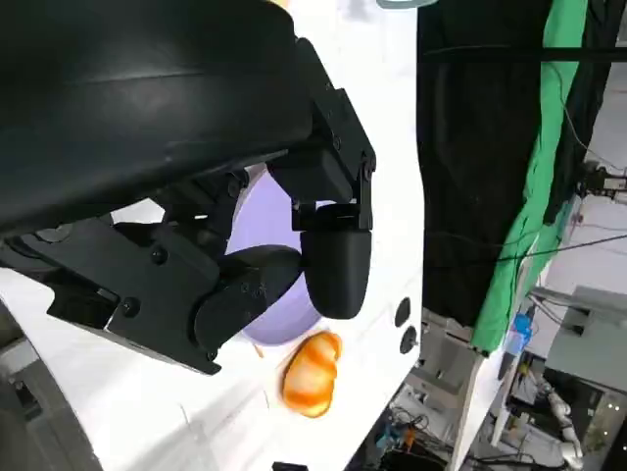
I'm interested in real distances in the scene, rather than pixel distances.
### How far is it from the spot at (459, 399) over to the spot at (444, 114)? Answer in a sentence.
In the real scene, the spot at (459, 399) and the spot at (444, 114) are separated by 76.9 cm, point to point.

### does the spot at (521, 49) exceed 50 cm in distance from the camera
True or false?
true

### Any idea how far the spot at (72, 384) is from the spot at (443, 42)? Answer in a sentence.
The segment joining the spot at (72, 384) and the spot at (443, 42) has a length of 89.9 cm.

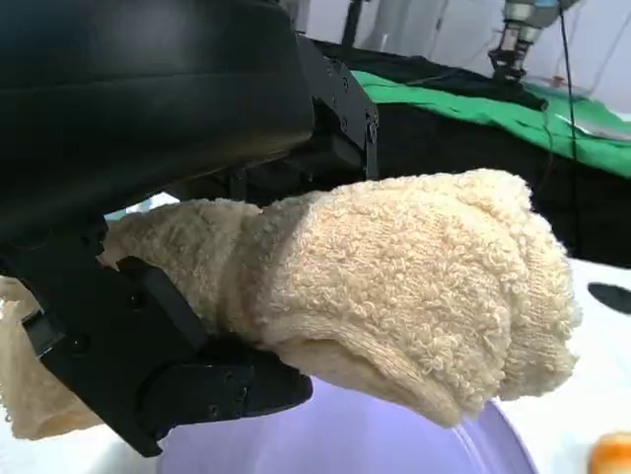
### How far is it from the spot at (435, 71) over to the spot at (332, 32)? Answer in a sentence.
In the real scene, the spot at (435, 71) and the spot at (332, 32) are separated by 71.1 cm, point to point.

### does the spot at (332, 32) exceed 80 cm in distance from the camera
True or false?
true

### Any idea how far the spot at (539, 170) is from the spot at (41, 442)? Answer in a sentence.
The segment joining the spot at (539, 170) and the spot at (41, 442) has a length of 74.3 cm.

